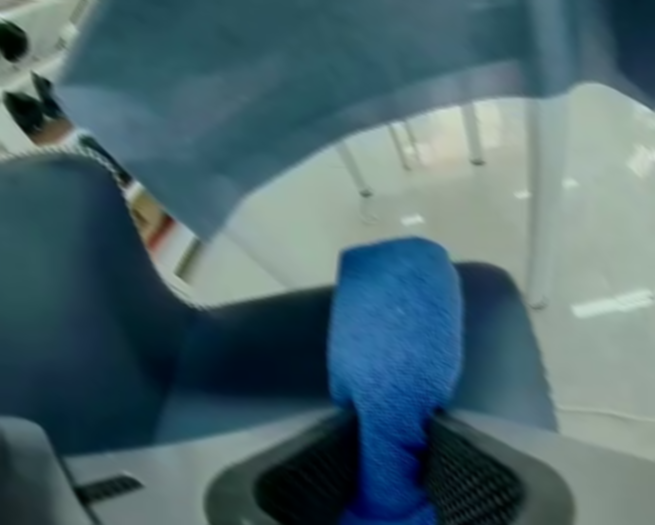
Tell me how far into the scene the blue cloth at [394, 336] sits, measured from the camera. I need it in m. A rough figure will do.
Approx. 0.10 metres
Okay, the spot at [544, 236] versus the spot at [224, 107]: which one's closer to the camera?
The spot at [224, 107]
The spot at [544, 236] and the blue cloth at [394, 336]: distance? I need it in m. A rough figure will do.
Approx. 0.39 metres
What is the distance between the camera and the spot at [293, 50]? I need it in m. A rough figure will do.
Approx. 0.21 metres
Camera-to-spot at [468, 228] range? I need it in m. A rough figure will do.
Approx. 0.72 metres
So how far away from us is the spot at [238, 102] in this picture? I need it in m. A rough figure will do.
Approx. 0.26 metres
